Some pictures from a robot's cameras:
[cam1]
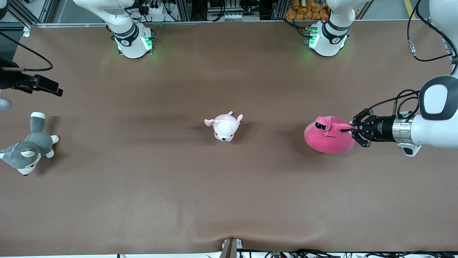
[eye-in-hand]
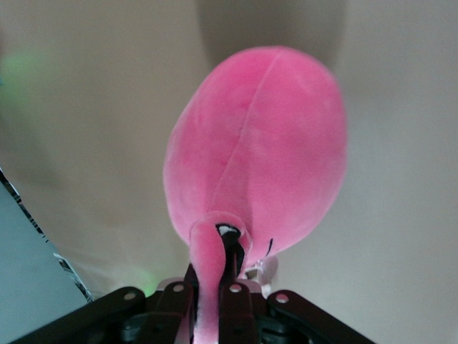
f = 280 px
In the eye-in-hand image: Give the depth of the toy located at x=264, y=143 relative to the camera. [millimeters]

172mm

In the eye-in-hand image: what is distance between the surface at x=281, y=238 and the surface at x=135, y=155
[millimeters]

387mm

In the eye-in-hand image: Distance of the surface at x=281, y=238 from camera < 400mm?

yes

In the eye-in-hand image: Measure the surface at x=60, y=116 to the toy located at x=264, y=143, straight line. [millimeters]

481mm

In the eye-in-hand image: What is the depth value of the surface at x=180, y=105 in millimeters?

400mm

